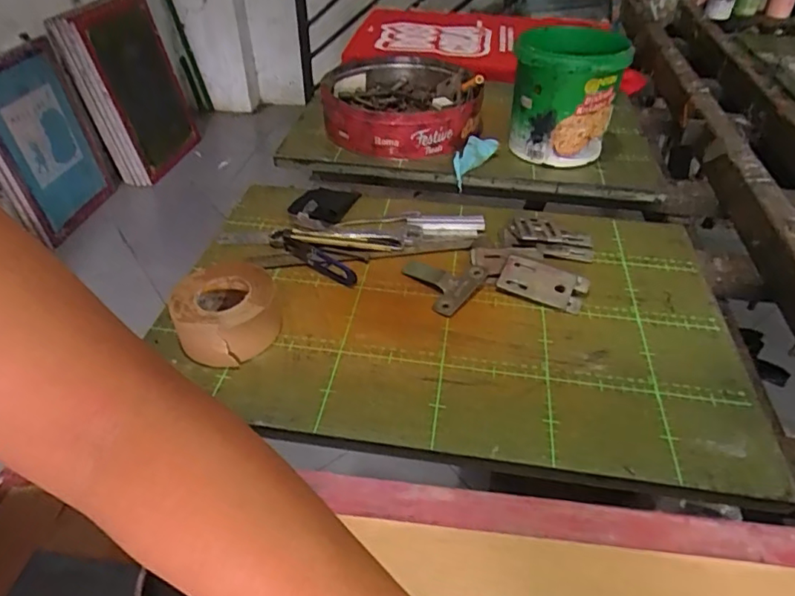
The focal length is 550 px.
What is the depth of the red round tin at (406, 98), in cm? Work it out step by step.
Edge pixels: (320, 103), (482, 103)
Real size ≈ 28.0 cm
Apparent size = 482 - 320 = 162 px
Distance from the camera = focal length · real size / apparent size = 550 · 28.0 / 162 = 95.1 cm
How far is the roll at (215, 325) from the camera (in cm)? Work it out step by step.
Edge pixels: (169, 314), (280, 314)
Real size ≈ 11.1 cm
Apparent size = 280 - 169 = 111 px
Distance from the camera = focal length · real size / apparent size = 550 · 11.1 / 111 = 55.0 cm
